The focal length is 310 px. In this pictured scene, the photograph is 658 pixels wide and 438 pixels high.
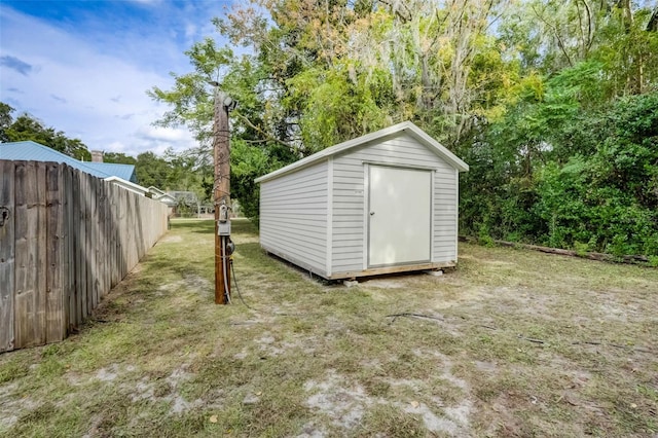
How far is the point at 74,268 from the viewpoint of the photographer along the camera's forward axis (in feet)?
9.43

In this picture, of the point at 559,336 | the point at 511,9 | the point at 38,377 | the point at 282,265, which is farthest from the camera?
the point at 511,9

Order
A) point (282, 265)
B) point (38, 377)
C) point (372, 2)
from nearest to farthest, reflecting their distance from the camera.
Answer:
point (38, 377) < point (282, 265) < point (372, 2)

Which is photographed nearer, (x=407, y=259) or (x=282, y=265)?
(x=407, y=259)

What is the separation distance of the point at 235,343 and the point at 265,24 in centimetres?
1270

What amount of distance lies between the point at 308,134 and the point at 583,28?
445 inches

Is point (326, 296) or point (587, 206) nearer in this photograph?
point (326, 296)

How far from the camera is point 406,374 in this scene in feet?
7.18

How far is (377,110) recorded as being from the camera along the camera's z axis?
917cm

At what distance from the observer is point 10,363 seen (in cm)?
228

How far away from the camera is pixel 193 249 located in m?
8.73

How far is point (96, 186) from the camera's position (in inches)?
144

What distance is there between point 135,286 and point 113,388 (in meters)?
2.97

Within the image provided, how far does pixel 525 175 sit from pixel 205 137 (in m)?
12.8

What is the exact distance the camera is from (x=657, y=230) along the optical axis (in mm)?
5727

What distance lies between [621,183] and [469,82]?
4.57 m

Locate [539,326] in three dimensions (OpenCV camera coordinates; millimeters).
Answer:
(2130, 1088, 3092)

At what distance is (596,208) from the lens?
6531 mm

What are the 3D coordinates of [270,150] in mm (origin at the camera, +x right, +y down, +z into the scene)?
(-2577, -3033, 13539)

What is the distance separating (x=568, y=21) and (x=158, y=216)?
1698 centimetres

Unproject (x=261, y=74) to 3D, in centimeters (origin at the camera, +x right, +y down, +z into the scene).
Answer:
(-296, -635, 1341)

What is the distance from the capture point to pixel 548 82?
901 cm

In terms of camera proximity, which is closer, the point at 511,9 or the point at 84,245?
the point at 84,245
